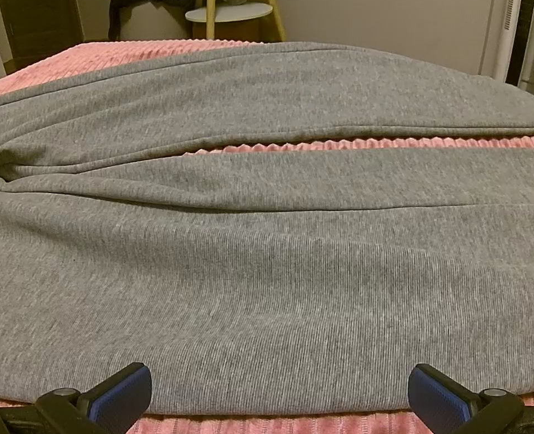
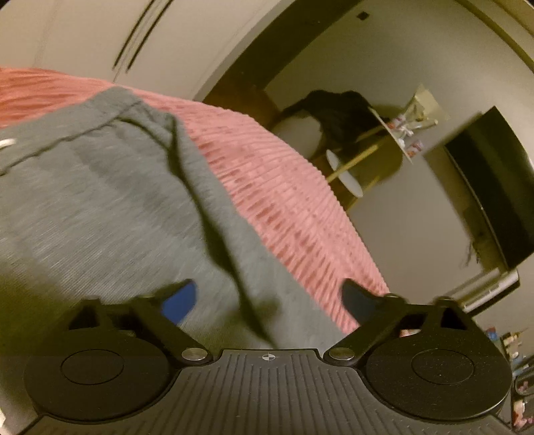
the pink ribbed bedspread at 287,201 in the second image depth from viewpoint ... 400 mm
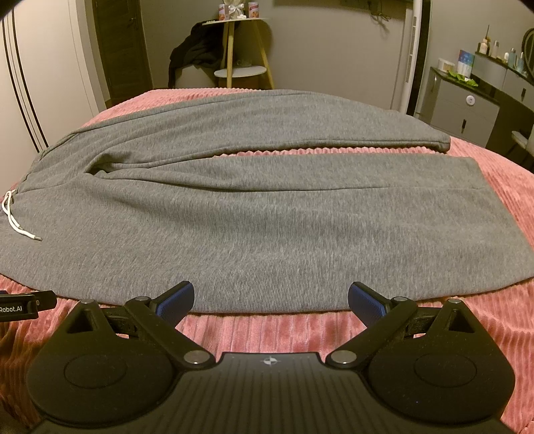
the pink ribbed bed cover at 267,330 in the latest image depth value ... 193 mm
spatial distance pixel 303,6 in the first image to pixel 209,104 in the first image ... 1655 mm
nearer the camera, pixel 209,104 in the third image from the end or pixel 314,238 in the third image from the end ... pixel 314,238 in the third image from the end
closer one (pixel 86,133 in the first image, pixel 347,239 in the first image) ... pixel 347,239 in the first image
